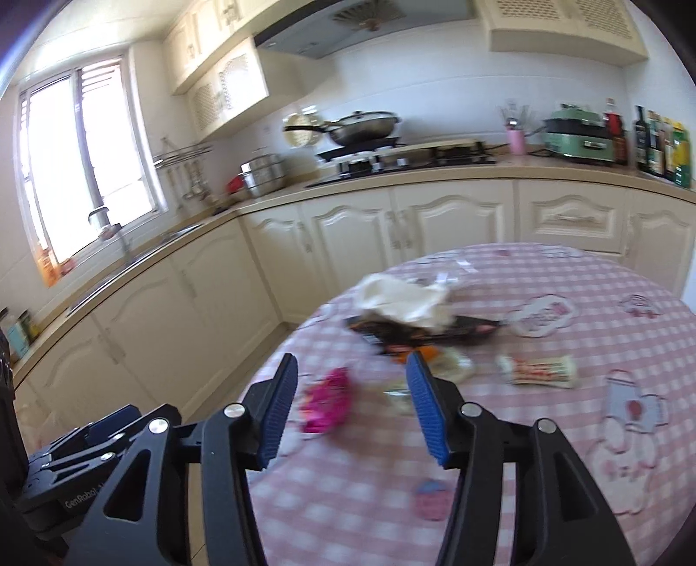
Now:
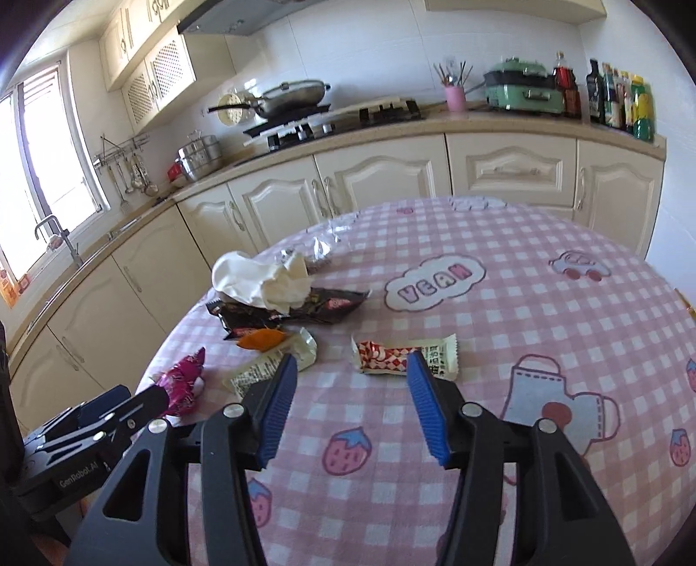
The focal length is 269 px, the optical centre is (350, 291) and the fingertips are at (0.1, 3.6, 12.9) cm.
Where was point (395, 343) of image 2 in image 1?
[527, 361]
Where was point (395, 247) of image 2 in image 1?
[505, 285]
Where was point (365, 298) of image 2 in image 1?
[497, 325]
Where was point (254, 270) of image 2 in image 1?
[414, 293]
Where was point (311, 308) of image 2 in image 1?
[463, 331]
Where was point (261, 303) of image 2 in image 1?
[426, 323]
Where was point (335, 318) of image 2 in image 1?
[479, 340]
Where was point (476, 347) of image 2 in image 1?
[583, 364]
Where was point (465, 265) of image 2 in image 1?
[562, 304]
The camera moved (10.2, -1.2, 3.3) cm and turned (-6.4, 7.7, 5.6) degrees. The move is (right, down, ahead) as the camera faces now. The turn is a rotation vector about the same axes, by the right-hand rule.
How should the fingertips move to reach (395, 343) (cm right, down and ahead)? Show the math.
Same point in image 1: (527, 361)
Lens distortion: too large to triangulate
Estimated depth ≈ 18.6 cm
Right of the camera = (x − centre x) × depth ÷ focal length = (395 − 350) × 18.6 ÷ 269 = 3.1 cm
Down from the camera = (y − centre y) × depth ÷ focal length = (343 − 291) × 18.6 ÷ 269 = 3.6 cm
Offset = (right, down, depth) − fingertips = (3.1, 3.6, 18.6) − (0.1, 3.6, 12.9) = (3.0, 0.0, 5.7) cm
If I closed now, would that point be between the fingertips? no
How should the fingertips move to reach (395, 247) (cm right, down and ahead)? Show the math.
Same point in image 1: (505, 285)
Lens distortion: too large to triangulate
Estimated depth ≈ 28.2 cm
Right of the camera = (x − centre x) × depth ÷ focal length = (395 − 350) × 28.2 ÷ 269 = 4.7 cm
Down from the camera = (y − centre y) × depth ÷ focal length = (247 − 291) × 28.2 ÷ 269 = -4.6 cm
Offset = (right, down, depth) − fingertips = (4.7, -4.6, 28.2) − (0.1, 3.6, 12.9) = (4.6, -8.2, 15.3) cm
If I closed now, would that point be between the fingertips? no
